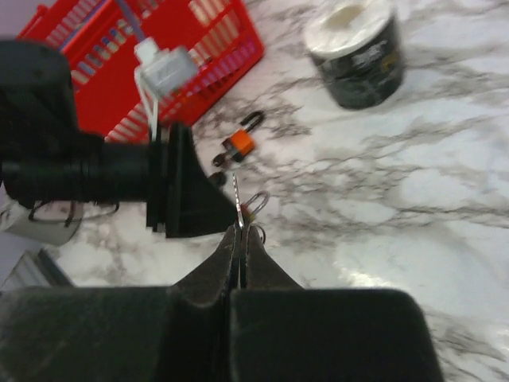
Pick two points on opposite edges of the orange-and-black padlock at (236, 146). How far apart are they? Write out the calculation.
Real size ≈ 10.7 cm
Edges: (219, 166), (264, 116)
Apparent size = sqrt((264 - 219)^2 + (166 - 116)^2) = 67 px
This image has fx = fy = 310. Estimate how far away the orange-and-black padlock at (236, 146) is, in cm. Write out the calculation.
Distance = focal length * real size / apparent size = 310 * 10.7 / 67 = 49.5 cm
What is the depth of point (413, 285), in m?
0.289
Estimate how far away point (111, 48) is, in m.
0.427
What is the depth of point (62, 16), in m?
0.606
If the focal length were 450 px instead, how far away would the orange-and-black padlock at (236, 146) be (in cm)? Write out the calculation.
Distance = focal length * real size / apparent size = 450 * 10.7 / 67 = 71.9 cm
